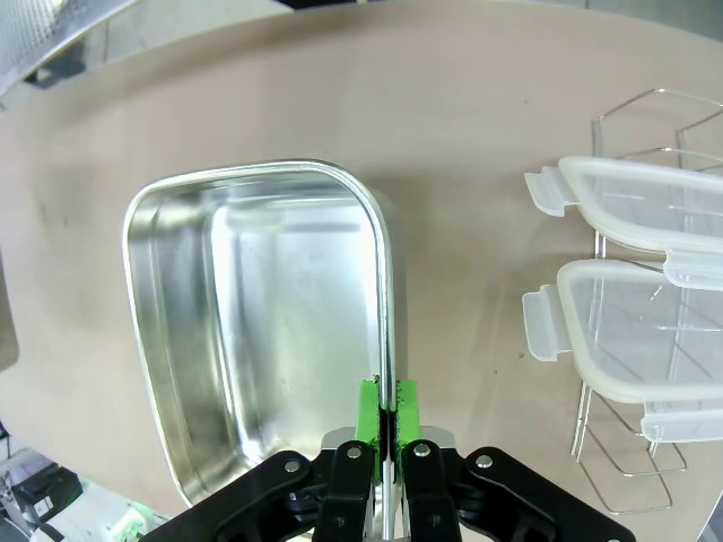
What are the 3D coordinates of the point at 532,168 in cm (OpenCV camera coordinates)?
(13.6, -9.0, 29.8)

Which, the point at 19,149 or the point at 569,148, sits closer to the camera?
the point at 569,148

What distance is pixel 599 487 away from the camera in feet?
1.062

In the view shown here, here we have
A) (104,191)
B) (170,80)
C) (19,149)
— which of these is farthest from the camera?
(19,149)

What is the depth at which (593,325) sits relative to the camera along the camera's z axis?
0.304 m

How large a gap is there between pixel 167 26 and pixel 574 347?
1.727 metres

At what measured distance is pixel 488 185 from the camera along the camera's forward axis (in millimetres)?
309

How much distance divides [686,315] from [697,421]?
0.188m

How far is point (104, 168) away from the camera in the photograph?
1.296 feet

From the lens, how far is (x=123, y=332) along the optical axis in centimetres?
42.3

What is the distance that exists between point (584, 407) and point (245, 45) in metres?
0.457

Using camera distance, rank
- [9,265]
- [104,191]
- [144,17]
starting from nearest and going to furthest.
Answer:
1. [104,191]
2. [9,265]
3. [144,17]

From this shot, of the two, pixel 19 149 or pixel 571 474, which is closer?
pixel 571 474

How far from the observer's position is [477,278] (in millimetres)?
323

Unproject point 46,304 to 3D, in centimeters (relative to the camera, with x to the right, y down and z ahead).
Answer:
(-44.0, 3.1, 45.6)

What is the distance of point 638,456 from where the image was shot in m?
0.309

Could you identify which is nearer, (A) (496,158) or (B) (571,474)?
(A) (496,158)

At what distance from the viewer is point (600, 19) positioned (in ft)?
0.849

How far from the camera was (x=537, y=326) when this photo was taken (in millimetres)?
221

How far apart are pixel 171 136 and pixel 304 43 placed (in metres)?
0.163

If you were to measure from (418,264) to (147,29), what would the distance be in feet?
5.466

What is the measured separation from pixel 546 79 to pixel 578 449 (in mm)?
328

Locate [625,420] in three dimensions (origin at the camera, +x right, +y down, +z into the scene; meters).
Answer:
(0.243, 0.127, 0.309)
